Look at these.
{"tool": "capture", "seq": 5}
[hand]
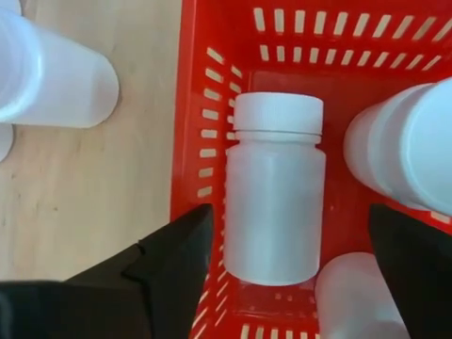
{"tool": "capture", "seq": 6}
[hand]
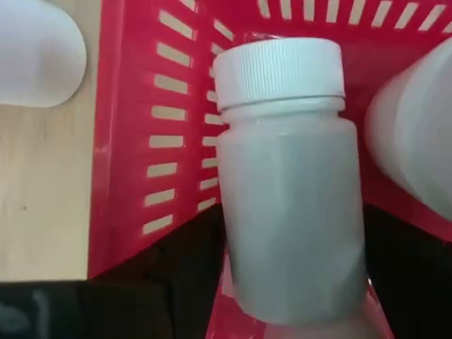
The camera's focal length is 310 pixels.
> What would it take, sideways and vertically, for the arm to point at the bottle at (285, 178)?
0.6 centimetres left, 2.6 centimetres up.
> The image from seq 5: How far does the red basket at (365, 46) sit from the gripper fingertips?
7.5 centimetres.
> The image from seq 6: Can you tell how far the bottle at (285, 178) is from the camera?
7.7 centimetres.
